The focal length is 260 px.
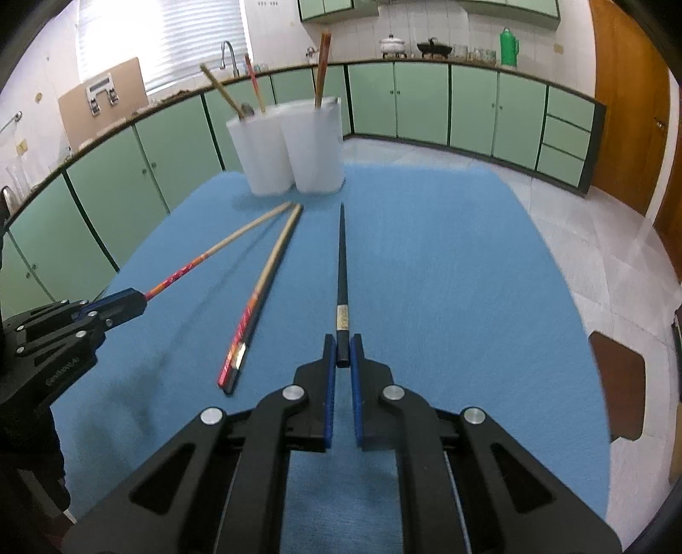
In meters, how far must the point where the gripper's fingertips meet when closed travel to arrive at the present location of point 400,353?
0.059

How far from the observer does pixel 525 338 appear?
0.531 feet

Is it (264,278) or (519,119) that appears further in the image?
(519,119)

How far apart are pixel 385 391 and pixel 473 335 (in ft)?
0.409

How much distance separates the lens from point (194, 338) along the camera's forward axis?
0.197m

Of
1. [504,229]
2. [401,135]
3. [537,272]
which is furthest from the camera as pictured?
[401,135]

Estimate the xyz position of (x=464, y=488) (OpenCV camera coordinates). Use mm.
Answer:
(34, 58, 49)

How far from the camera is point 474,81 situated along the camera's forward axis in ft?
4.123

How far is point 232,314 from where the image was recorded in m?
0.212

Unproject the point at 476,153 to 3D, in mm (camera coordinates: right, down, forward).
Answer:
(1029, -965, 1643)

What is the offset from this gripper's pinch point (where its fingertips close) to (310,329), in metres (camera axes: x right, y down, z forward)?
(-0.025, 0.002, 0.065)

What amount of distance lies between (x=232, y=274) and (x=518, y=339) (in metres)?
0.264

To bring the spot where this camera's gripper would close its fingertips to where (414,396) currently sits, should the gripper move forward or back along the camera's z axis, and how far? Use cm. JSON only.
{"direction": "back", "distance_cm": 5.4}

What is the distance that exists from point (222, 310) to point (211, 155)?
4.785 feet

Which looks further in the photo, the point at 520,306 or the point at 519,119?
the point at 519,119

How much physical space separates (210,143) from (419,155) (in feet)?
4.740

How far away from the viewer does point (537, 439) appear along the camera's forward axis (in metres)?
0.108

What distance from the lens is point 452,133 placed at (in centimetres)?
166.6

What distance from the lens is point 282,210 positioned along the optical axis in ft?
1.065

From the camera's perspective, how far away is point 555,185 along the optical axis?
135.4cm

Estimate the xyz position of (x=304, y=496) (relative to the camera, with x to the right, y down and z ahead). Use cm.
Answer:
(-2.2, 12.4, 11.0)

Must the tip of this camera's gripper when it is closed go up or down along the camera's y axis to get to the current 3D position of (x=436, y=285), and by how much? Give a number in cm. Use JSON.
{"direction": "up", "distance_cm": 3.1}

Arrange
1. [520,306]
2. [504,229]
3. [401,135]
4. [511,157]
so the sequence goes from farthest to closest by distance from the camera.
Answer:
1. [401,135]
2. [511,157]
3. [504,229]
4. [520,306]

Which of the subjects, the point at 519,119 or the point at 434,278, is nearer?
the point at 434,278

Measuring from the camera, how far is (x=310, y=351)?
0.594 feet

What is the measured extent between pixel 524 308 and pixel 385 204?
19.9 cm

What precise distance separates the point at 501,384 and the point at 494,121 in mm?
1982
